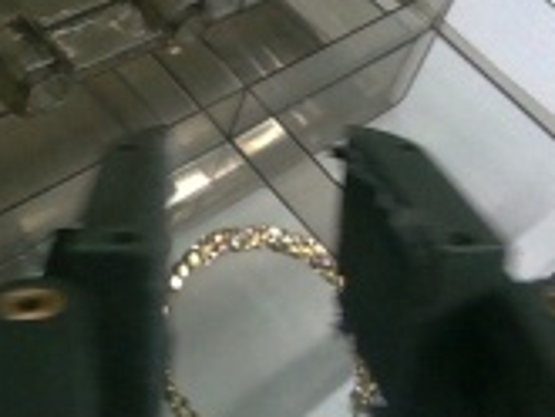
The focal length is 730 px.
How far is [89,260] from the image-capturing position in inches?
3.02

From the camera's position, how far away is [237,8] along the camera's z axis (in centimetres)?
13.1

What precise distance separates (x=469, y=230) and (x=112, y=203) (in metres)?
0.040

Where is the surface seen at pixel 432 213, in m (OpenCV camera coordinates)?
(0.017, 0.000, 0.086)

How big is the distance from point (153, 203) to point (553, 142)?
0.183m

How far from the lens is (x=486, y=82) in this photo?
248 mm

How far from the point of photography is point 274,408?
0.168m

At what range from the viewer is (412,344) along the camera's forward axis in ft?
0.257

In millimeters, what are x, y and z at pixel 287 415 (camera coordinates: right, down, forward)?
(2, 46, 168)

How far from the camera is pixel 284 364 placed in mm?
175

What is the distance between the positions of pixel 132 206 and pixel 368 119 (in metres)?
0.148

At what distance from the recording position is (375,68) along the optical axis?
0.198 meters

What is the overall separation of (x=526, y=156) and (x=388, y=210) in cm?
15.9

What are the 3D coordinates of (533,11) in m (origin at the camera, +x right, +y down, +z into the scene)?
(0.093, -0.073, 0.276)

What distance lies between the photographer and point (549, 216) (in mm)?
221

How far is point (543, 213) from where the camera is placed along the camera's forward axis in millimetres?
221

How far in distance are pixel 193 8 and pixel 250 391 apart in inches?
3.69
